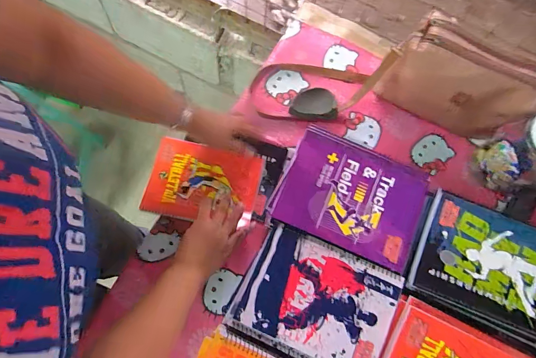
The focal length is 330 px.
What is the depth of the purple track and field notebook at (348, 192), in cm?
48.3
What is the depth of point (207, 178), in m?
0.60
